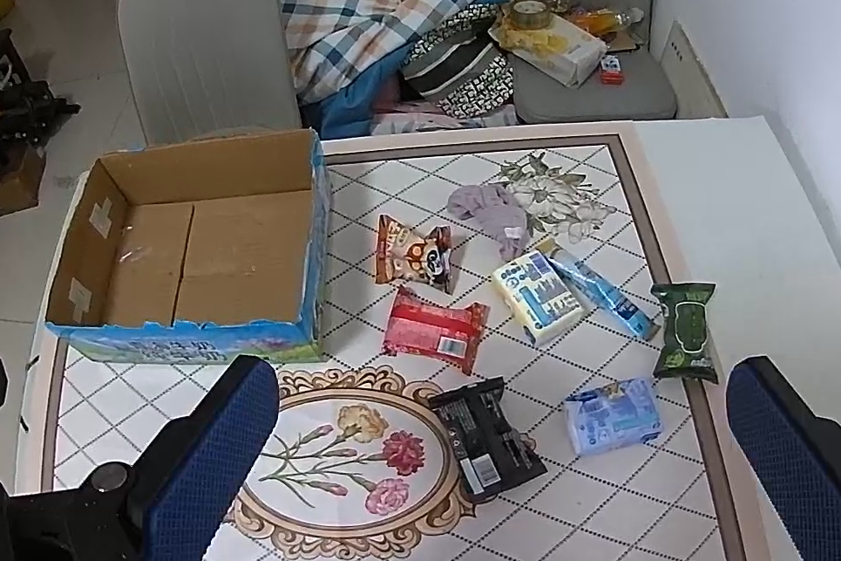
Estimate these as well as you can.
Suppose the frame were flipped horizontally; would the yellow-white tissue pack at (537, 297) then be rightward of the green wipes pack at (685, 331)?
Yes
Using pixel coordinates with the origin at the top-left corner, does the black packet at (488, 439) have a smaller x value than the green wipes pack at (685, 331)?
Yes
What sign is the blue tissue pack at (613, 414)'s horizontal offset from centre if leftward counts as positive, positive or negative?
Negative
